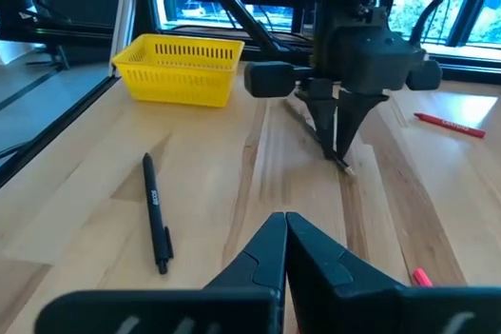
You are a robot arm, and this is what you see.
A point further along the ray from the red pen @ (427, 118) past the black pen @ (161, 236) lies on which side of the black pen @ (161, 236), left or right?

left

If a robot asked for the rightmost of the red pen @ (427, 118) and the black pen @ (161, 236) picked the red pen @ (427, 118), did it make a mistake?

no

If a grayscale depth render shows close things white and distant things black, which would be whiter, the red pen @ (427, 118) or the black pen @ (161, 236)?

the black pen

